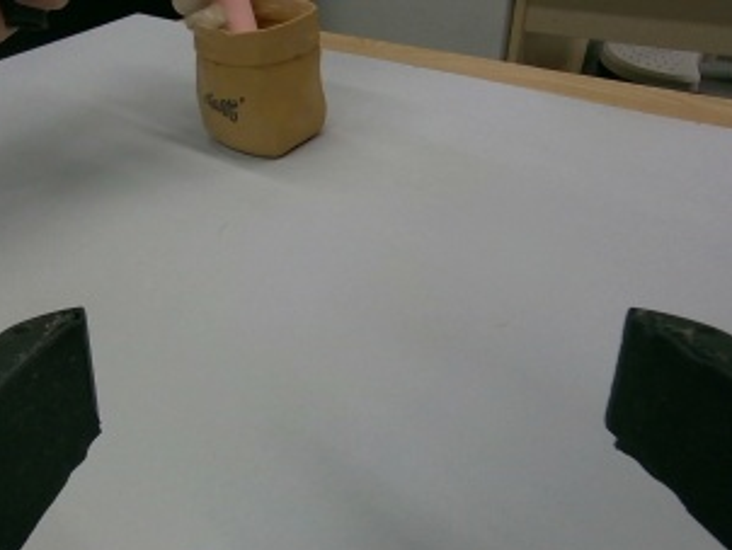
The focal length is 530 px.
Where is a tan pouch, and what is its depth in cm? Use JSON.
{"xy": [258, 66], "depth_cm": 29.2}
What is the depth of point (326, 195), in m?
0.293
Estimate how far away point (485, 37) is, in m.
1.349
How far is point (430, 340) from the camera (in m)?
0.206
